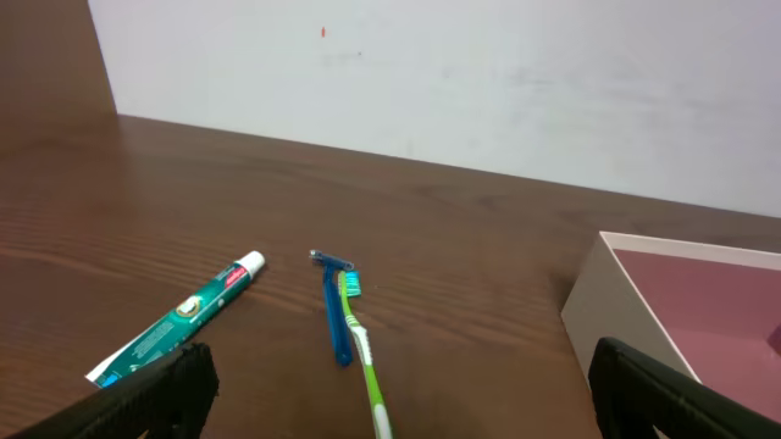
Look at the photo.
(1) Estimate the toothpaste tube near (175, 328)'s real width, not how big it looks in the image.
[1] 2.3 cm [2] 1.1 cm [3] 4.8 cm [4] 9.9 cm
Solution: [1]
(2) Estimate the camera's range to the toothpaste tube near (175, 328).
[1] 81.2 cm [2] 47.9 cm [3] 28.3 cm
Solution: [3]
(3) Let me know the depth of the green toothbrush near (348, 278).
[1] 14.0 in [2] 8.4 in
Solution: [1]
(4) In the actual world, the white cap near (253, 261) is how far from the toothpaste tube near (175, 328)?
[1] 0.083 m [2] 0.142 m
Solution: [1]
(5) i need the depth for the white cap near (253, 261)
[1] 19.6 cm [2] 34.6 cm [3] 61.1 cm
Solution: [2]
